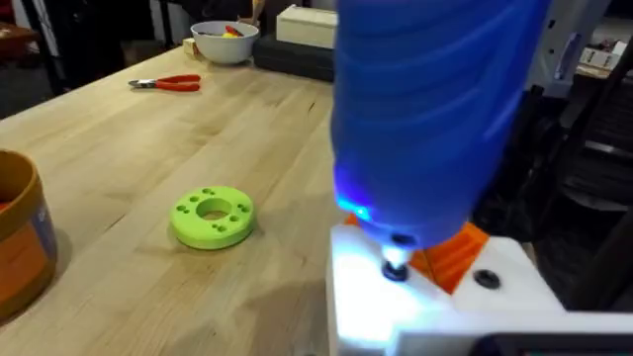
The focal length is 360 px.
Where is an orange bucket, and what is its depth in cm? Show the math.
Position in the image: (20, 246)
Endpoints: (28, 158), (28, 306)
Apparent size = 306 - 158 = 148 px
Real size: about 12.5 cm
Distance from the camera = focal length * real size / apparent size = 360 * 12.5 / 148 = 30.4 cm
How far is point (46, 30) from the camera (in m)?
2.381
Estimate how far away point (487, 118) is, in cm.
7.7
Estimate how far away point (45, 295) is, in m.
0.316
